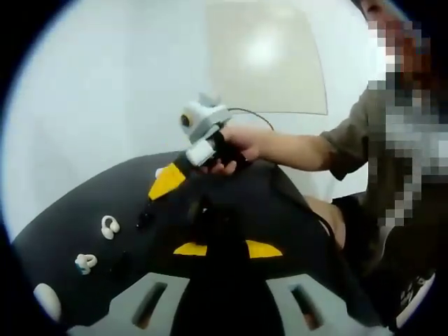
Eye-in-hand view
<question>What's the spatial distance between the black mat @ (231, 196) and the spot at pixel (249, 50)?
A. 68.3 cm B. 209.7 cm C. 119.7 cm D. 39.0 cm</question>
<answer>A</answer>
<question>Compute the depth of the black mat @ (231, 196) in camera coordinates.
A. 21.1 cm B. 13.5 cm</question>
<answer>A</answer>
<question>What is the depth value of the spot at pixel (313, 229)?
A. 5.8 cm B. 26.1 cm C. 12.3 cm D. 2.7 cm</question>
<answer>C</answer>
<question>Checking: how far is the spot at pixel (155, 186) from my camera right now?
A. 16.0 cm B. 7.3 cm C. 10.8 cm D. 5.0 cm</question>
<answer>A</answer>
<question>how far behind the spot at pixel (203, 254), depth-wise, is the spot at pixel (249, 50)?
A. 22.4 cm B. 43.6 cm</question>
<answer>B</answer>
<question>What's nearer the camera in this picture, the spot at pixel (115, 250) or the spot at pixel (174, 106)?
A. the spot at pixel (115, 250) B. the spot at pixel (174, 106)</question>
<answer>A</answer>
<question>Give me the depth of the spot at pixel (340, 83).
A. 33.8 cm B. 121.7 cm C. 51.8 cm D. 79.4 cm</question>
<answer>C</answer>
